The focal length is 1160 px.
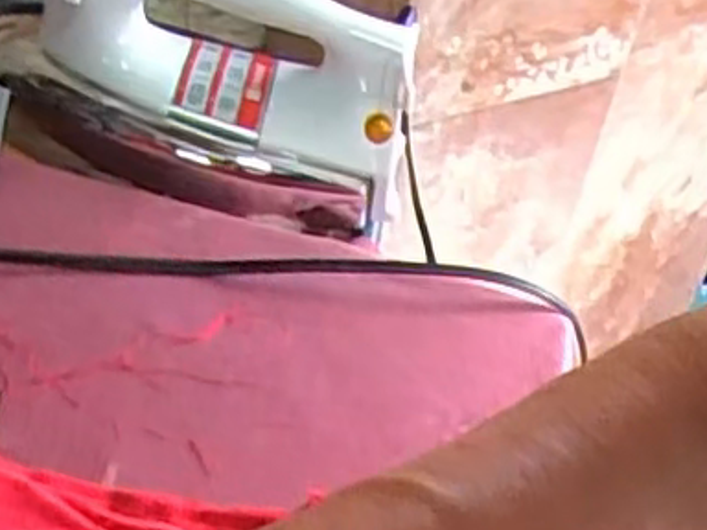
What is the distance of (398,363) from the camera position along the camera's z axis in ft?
1.74

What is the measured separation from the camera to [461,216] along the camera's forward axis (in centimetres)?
86.2

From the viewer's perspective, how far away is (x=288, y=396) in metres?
0.50

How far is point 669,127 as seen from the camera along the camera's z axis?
92.8 centimetres

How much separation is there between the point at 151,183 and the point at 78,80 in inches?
2.58

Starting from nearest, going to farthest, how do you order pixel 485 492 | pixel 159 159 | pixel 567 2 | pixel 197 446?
pixel 485 492 < pixel 197 446 < pixel 159 159 < pixel 567 2

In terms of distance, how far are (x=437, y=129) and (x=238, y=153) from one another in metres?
0.21

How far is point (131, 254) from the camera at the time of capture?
54.5 cm

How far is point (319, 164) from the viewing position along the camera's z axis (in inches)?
23.63

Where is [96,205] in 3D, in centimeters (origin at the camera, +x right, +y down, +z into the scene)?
(-12.3, -2.9, 55.2)

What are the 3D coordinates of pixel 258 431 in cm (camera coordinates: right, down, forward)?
(-3.9, 6.9, 48.0)

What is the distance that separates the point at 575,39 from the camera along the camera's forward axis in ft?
2.58

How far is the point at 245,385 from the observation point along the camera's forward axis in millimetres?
494

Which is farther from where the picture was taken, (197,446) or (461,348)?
(461,348)

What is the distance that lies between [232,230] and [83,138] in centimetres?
10.6

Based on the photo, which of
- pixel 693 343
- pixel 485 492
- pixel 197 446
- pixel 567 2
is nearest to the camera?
pixel 485 492

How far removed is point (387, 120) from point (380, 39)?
40mm

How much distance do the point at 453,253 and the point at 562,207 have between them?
3.83 inches

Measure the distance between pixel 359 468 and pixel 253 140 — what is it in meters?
0.19

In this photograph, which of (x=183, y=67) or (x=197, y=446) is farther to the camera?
(x=183, y=67)

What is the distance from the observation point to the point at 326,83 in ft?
1.96

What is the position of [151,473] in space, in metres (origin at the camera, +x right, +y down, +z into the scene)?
(-0.079, 0.082, 0.453)

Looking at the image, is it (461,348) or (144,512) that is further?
(461,348)
